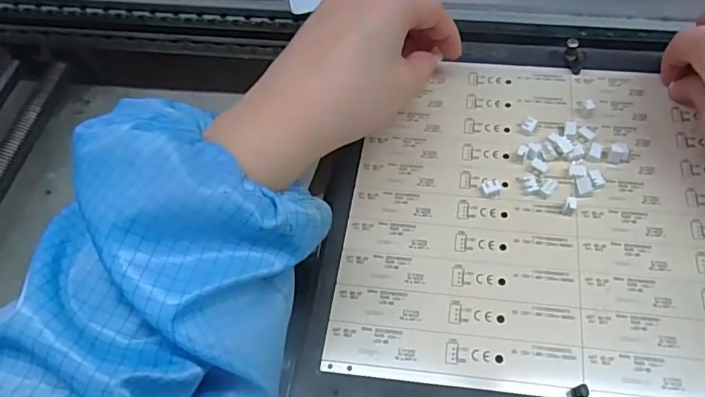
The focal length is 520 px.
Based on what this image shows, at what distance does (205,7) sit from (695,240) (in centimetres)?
37.1

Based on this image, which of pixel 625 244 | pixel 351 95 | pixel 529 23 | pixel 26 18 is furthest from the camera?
pixel 26 18

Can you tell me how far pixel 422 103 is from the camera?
0.335 meters

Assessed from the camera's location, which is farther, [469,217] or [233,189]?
[469,217]

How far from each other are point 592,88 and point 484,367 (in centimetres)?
19.4

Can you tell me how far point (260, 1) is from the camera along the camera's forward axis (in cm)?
39.2

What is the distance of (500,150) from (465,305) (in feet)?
0.327

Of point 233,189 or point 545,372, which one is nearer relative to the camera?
point 233,189

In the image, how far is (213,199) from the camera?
0.200 meters

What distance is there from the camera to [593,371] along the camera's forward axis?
246mm

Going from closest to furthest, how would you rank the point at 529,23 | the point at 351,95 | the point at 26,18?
1. the point at 351,95
2. the point at 529,23
3. the point at 26,18

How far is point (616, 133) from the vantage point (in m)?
0.304

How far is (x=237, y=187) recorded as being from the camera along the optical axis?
205mm

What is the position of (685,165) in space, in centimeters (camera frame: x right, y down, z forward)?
(19.9, -2.0, 28.8)

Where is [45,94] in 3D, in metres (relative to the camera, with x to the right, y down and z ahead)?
(-0.266, -0.091, 0.487)

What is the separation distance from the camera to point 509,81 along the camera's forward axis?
1.100 feet

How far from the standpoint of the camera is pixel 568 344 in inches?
9.99

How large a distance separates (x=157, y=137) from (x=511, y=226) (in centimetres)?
18.6

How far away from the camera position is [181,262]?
0.687 feet

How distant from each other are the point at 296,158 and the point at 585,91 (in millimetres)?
203

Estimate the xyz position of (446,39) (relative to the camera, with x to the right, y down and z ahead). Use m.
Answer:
(0.058, -0.098, 0.311)

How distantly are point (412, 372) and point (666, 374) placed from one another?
125mm

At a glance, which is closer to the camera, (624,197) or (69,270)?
(69,270)
